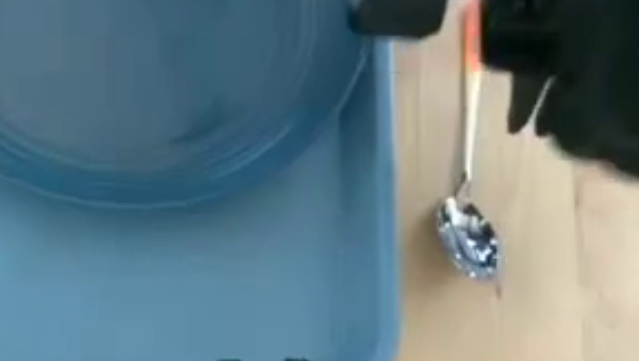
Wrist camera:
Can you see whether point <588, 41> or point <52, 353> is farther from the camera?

The farther one is point <52, 353>.

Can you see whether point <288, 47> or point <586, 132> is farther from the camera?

The farther one is point <288, 47>.

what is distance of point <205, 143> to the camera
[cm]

That's 35.2 centimetres.

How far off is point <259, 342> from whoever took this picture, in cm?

About 33.5 centimetres.

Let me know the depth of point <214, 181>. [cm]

About 34.1 centimetres.

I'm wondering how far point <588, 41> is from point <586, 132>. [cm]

It comes to 2.8 centimetres.

